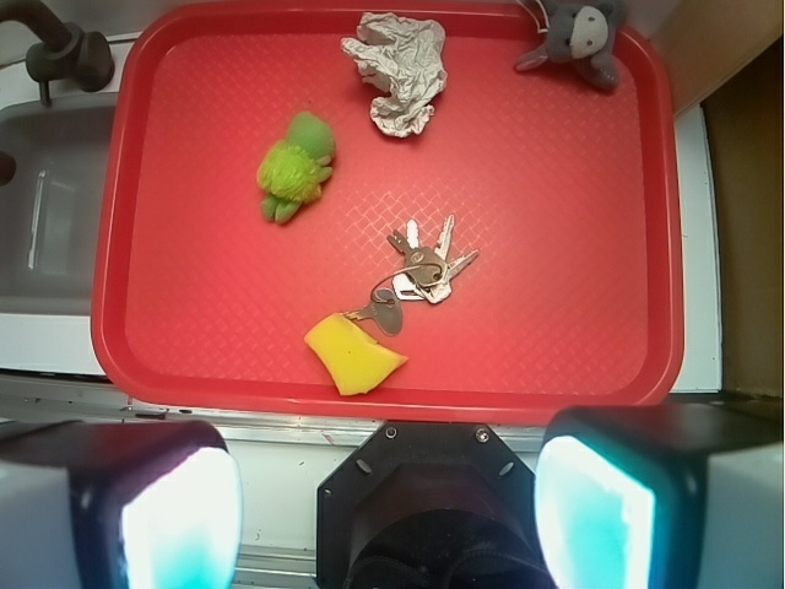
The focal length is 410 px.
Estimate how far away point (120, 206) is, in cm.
30.2
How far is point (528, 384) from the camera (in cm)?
28.9
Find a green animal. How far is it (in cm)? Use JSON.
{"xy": [294, 167], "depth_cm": 28.8}
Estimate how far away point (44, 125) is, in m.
0.33
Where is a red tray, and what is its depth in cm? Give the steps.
Position in the image: (575, 369)
Endpoints: (106, 195), (678, 222)
Size in the image = √((678 - 106)² + (222 - 195)²) = 573 px
Actual size ≈ 43.2 cm
Depth = focal length · actual size / size in the image = 410 · 43.2 / 573 = 30.9 cm
